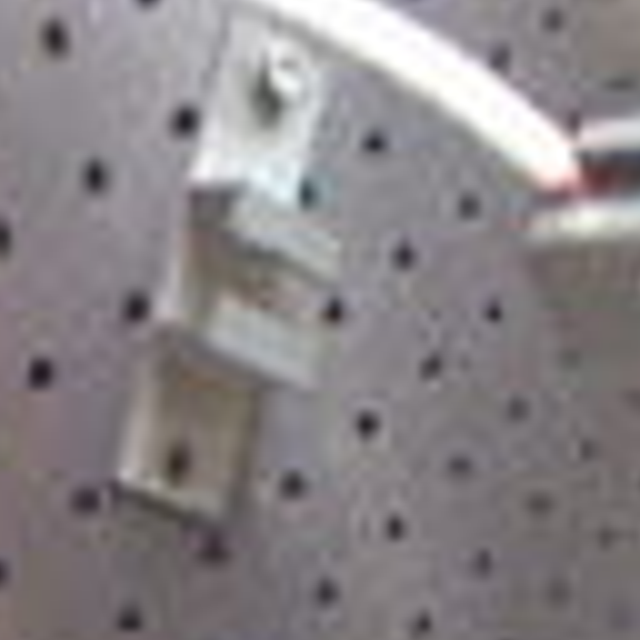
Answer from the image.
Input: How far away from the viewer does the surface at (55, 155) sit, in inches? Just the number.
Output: 8.9
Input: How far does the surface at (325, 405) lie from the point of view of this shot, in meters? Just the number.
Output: 0.269
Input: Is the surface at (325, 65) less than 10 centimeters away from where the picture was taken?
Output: Nope
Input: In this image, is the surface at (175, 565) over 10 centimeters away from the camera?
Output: Yep
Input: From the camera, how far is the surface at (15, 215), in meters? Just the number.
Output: 0.222
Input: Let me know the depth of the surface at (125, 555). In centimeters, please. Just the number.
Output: 24.1
